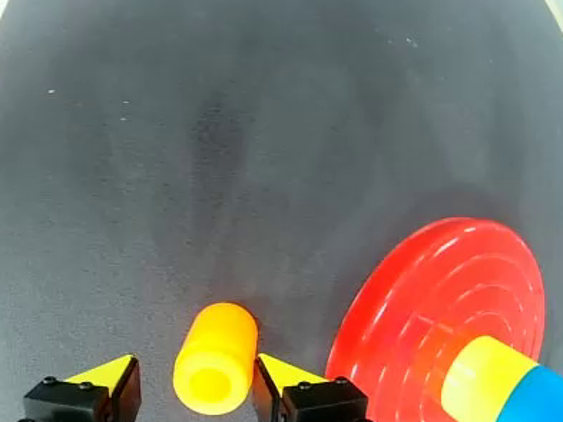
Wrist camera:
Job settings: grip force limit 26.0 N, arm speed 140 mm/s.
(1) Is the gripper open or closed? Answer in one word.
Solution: Open
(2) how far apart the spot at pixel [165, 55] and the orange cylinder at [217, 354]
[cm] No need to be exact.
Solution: About 15 centimetres.
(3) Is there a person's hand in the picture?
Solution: No, there isn't.
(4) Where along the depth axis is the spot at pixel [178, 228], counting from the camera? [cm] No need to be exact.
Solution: About 14 centimetres.
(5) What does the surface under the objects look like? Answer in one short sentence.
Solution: It is a dark grey, mostly plain surface with a few small light specks.
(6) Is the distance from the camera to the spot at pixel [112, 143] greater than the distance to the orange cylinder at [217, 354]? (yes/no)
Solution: Yes.
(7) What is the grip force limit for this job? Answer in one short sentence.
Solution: The grip force limit is 26.0 N.
